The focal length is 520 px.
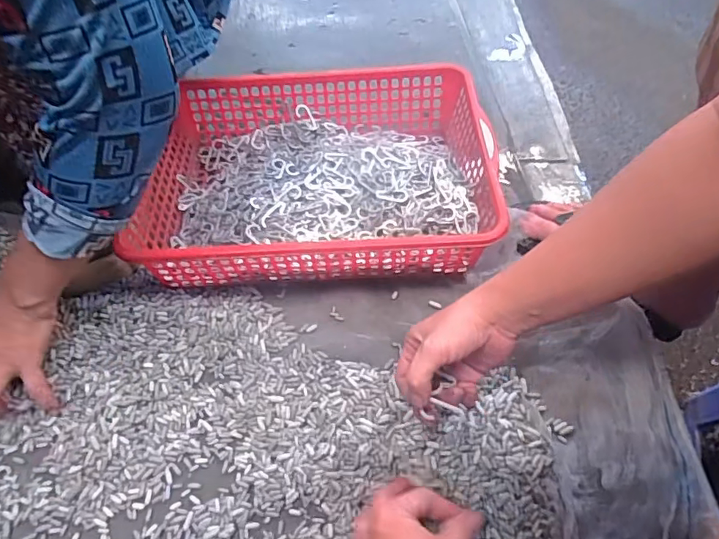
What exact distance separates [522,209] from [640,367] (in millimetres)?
220

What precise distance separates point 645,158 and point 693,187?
34 mm

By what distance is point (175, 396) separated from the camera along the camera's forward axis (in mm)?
529

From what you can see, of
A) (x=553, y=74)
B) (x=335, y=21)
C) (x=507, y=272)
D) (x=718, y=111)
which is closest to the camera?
(x=718, y=111)

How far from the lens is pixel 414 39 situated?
35.90 inches

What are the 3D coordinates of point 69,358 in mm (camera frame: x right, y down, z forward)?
(-300, 92, 541)

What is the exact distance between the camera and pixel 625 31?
1156mm

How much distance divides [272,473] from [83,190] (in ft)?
0.964

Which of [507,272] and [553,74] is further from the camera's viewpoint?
[553,74]

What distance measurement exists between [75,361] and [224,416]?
0.169 m

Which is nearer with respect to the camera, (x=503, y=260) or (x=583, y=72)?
(x=503, y=260)

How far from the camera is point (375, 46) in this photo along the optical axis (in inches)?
35.27

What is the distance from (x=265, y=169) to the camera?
0.655 metres

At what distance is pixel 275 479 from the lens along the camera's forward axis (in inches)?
18.93

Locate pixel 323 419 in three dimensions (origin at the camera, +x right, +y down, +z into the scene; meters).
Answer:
(-0.034, 0.145, 0.505)

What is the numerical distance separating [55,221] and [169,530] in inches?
11.13

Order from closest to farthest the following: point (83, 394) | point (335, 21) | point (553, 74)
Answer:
point (83, 394), point (335, 21), point (553, 74)

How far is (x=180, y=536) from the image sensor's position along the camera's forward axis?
1.502 ft

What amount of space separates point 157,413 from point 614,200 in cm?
44.5

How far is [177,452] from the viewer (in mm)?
499

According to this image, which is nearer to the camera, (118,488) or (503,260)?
(118,488)

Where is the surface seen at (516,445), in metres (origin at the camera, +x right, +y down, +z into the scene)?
(0.143, 0.160, 0.476)

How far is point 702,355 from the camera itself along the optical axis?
687mm
